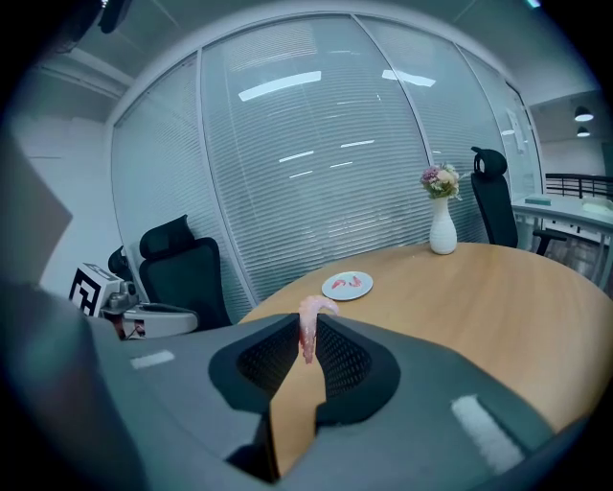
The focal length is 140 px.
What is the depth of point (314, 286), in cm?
46.5
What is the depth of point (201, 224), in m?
0.648
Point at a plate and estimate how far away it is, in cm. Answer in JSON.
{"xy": [348, 284], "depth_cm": 41.6}
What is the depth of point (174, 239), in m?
0.540
